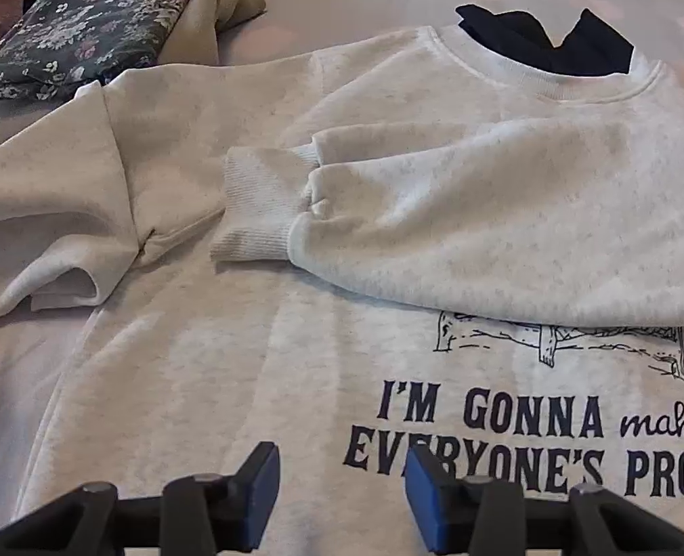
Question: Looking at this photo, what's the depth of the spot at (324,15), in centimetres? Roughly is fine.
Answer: about 52 centimetres

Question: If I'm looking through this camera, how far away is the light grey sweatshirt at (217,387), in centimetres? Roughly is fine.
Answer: about 25 centimetres

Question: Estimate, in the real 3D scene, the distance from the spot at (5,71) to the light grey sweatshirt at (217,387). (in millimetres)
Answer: about 396 millimetres

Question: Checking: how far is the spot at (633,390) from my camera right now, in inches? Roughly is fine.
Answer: about 8 inches

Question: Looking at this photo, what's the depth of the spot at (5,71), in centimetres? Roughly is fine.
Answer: about 38 centimetres

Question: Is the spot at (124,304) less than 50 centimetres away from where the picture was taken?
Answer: yes

